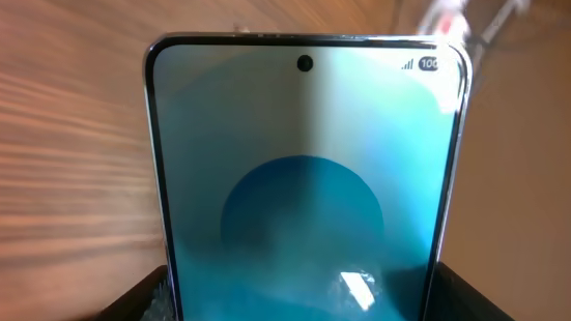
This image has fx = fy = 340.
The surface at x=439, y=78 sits 2.9 in from the camera.
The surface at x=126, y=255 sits 12.7 in from the camera.
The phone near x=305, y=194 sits 3.4 in from the camera.
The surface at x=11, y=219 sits 9.1 in from the camera.
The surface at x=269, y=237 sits 3.5 in from the camera.
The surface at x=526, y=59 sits 30.2 in from the camera.
